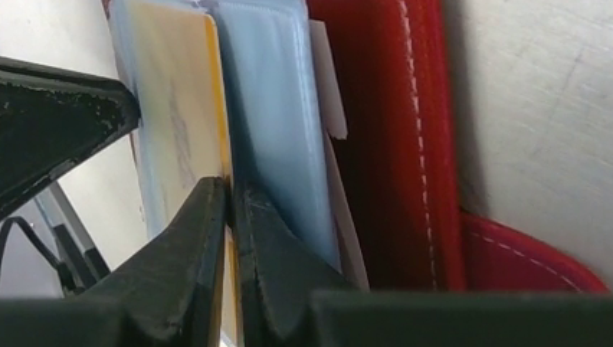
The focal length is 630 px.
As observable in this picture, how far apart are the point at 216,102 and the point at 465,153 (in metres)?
0.06

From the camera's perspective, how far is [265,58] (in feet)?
0.40

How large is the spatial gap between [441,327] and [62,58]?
1.054 feet

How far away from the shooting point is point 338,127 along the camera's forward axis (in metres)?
0.12

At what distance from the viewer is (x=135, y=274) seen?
87 mm

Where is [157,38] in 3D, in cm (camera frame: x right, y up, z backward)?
(-4.1, 3.7, -16.5)

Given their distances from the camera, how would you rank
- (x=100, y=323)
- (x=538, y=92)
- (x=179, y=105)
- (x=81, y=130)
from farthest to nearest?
1. (x=81, y=130)
2. (x=179, y=105)
3. (x=538, y=92)
4. (x=100, y=323)

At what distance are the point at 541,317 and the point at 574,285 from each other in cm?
6.0

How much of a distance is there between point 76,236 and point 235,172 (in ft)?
1.28

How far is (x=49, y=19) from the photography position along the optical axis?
0.31 meters

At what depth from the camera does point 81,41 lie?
0.27 metres

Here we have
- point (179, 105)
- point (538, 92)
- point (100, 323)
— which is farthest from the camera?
point (179, 105)

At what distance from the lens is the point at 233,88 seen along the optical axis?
0.14 meters

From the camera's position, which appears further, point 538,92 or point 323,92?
point 323,92

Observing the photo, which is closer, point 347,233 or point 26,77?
point 347,233

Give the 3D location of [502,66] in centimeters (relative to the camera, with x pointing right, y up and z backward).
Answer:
(2.6, 1.5, -8.6)

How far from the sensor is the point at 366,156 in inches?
4.59

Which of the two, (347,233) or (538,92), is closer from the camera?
(538,92)

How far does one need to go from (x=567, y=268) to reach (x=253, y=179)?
7.0 centimetres

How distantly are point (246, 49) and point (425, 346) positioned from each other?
10.1 cm

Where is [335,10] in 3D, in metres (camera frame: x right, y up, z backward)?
(0.005, 0.029, -0.109)

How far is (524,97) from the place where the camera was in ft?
0.28

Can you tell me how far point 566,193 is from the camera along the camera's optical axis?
8.6 cm
